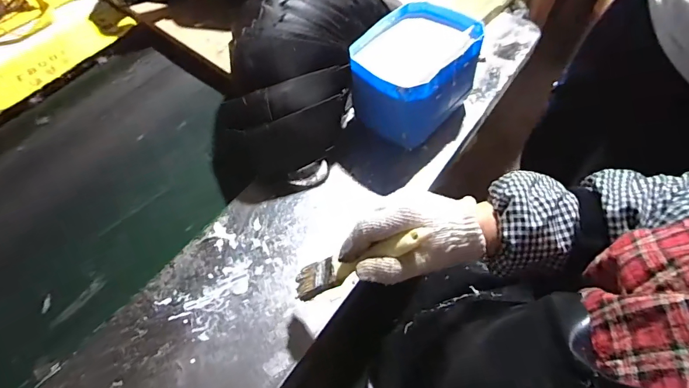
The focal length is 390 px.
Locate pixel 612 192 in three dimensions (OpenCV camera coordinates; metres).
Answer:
(0.238, -0.001, 0.343)

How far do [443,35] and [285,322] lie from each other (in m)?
0.47

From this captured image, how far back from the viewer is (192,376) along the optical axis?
424mm

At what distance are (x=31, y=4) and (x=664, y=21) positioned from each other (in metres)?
1.17

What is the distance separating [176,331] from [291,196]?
226 millimetres

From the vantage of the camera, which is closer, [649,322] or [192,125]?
[649,322]

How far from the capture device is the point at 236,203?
56.1 cm

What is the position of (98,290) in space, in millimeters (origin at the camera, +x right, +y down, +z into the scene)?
(-325, 128, 510)

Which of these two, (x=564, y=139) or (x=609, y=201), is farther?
(x=564, y=139)

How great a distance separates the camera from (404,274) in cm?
33.5

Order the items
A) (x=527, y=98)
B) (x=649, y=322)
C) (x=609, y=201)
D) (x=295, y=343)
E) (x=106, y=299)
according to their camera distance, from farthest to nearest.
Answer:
(x=527, y=98) > (x=106, y=299) > (x=295, y=343) > (x=609, y=201) > (x=649, y=322)

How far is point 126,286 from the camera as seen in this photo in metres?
0.52

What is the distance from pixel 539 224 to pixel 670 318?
137mm

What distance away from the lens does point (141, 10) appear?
78.9cm

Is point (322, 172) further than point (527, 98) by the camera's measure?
No

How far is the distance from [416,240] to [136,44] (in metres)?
0.73

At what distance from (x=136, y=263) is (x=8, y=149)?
334 millimetres

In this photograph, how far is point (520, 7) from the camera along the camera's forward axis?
0.85 m

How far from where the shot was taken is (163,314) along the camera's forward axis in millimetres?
464

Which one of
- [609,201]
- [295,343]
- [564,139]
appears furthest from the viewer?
[564,139]

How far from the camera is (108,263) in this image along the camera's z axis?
0.54 metres

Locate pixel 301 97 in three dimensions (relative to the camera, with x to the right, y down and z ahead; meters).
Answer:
(-0.060, -0.135, 0.540)

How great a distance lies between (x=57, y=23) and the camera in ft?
2.63
